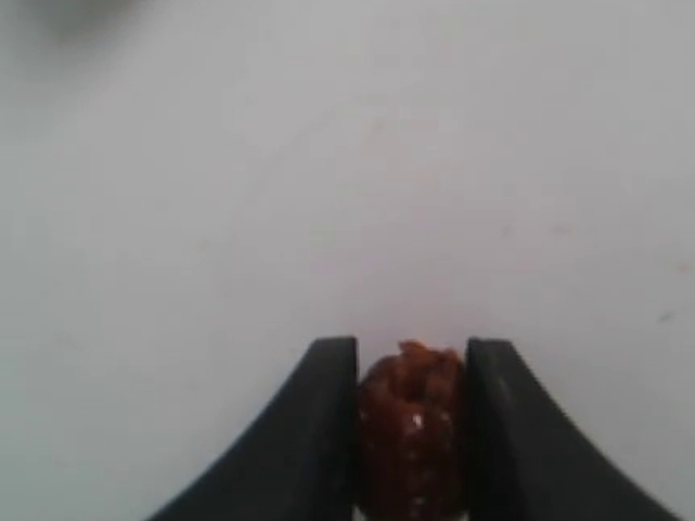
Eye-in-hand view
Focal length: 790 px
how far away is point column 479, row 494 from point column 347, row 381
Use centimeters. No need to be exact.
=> 2 cm.
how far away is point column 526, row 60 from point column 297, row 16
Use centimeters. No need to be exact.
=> 3 cm.
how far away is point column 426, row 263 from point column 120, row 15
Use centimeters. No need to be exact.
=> 6 cm.
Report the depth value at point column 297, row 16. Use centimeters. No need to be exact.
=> 12 cm.
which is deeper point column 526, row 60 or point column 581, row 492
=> Point column 526, row 60.
